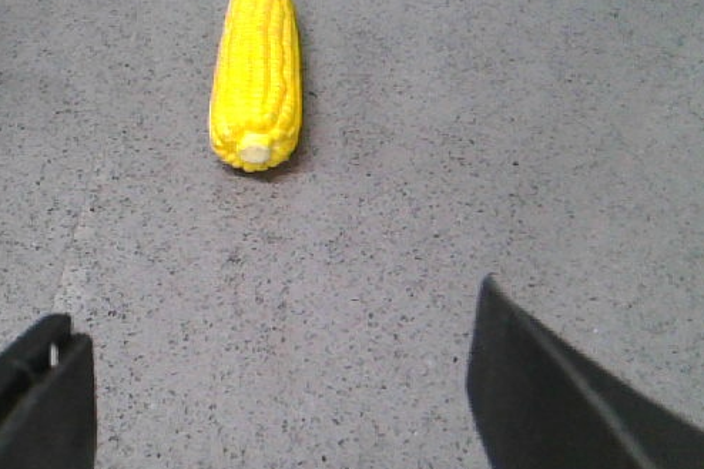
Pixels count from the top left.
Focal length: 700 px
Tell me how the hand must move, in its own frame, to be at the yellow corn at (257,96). 0.8 centimetres to the left, 2.4 centimetres down and 26.0 centimetres forward.
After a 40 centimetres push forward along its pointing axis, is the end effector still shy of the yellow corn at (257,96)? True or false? False.
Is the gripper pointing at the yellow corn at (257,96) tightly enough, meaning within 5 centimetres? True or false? True.
